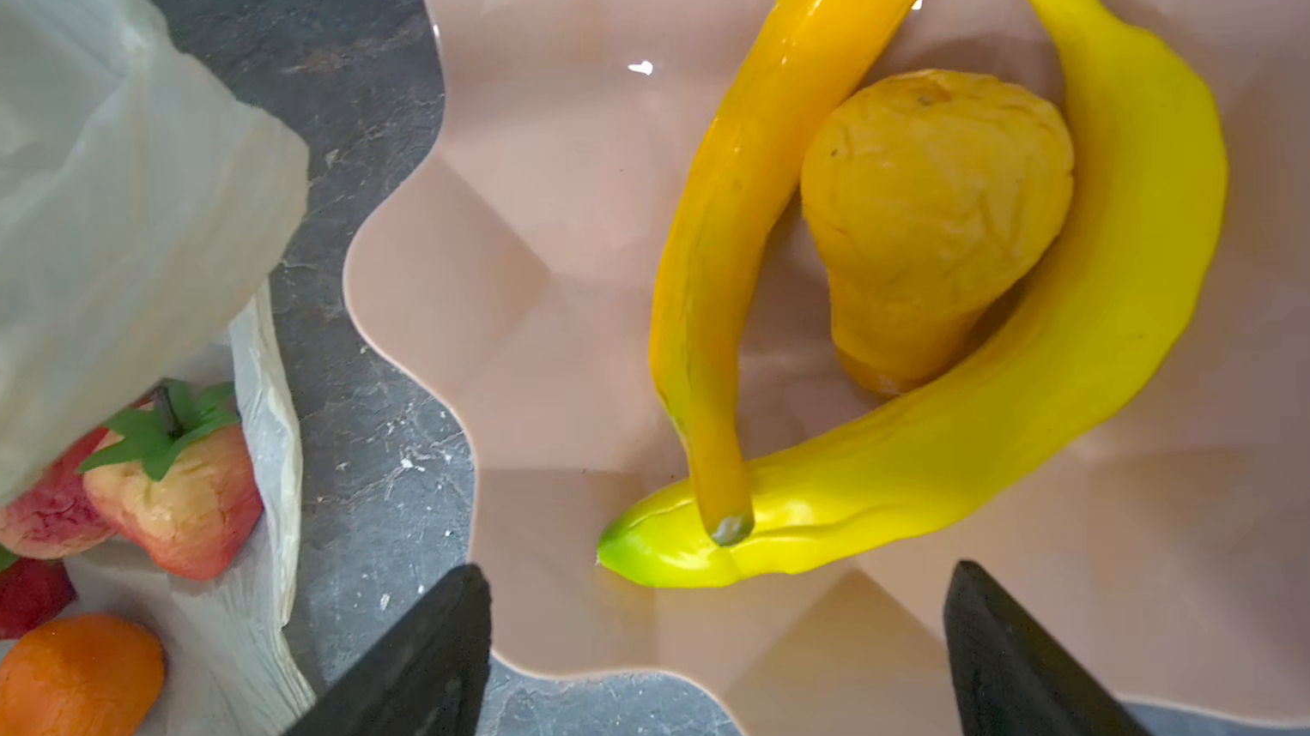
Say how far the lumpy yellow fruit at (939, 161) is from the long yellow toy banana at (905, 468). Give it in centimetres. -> around 6.7 cm
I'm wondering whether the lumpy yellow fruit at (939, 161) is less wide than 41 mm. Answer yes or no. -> no
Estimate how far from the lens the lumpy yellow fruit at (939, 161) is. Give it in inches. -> around 5.0 in
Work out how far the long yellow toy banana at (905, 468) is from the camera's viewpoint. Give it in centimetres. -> around 13.8 cm
